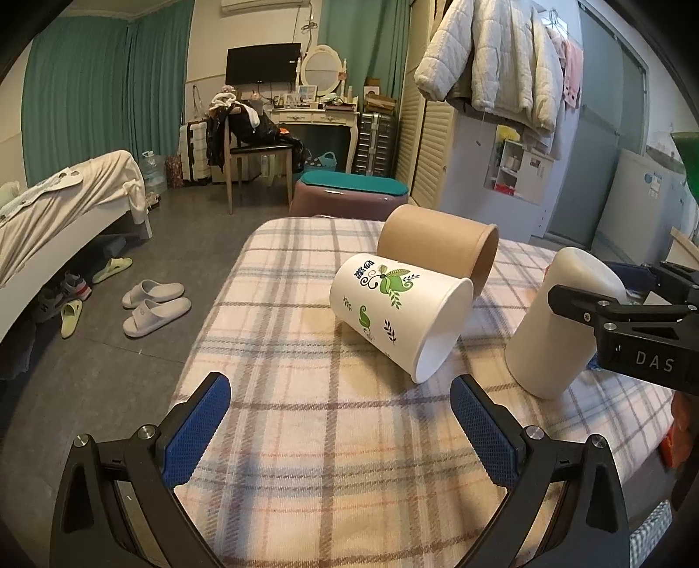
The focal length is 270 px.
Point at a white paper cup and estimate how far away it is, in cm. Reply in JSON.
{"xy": [411, 312], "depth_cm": 13.8}
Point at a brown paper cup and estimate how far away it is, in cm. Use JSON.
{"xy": [452, 245], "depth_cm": 18.1}
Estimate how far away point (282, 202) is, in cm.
186.9
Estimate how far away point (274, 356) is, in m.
0.175
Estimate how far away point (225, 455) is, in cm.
11.7
